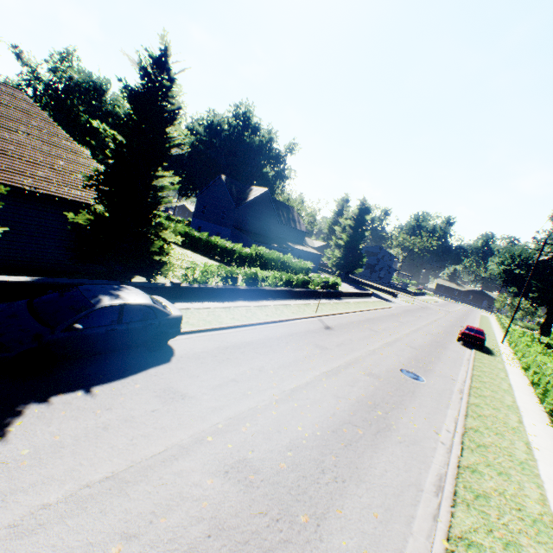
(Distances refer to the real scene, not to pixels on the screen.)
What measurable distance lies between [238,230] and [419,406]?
114 ft

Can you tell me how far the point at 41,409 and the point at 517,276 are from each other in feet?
204

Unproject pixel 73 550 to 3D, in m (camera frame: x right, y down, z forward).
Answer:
(-2.56, 3.46, 3.48)

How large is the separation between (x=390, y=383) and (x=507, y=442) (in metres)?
3.87

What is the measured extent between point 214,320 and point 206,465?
294 inches

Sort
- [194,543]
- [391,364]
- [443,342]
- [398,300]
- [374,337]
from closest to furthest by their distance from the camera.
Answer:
1. [194,543]
2. [391,364]
3. [374,337]
4. [443,342]
5. [398,300]

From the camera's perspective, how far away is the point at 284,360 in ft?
35.0

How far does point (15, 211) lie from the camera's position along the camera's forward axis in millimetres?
11414

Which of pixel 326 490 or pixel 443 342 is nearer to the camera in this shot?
pixel 326 490

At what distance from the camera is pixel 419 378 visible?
13.0 metres

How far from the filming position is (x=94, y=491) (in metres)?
4.23

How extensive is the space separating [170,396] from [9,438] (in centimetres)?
288

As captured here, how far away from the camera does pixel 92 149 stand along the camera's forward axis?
212 feet

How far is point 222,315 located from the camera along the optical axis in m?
13.3

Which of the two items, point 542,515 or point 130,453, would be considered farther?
point 542,515

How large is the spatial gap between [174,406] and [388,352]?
499 inches

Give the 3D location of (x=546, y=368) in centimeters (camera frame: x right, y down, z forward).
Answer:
(1511, 515, 1547)

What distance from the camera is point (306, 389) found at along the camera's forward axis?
9.02m

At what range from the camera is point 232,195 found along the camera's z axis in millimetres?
41906

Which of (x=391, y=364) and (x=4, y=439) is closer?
(x=4, y=439)

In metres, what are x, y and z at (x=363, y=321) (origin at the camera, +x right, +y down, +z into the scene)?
(6.79, 3.55, 21.61)

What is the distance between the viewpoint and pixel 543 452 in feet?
30.3

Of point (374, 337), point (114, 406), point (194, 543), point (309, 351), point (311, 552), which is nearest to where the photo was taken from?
point (194, 543)
